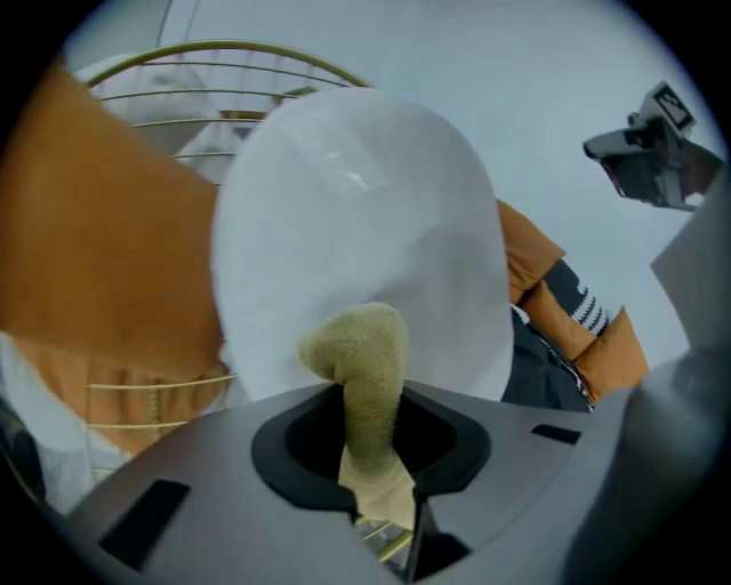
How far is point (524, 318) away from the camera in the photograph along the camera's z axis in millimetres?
488

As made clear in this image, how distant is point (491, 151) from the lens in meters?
0.556

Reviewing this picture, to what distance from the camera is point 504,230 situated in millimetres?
499

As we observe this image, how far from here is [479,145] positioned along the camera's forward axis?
0.575 m

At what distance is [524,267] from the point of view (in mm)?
486
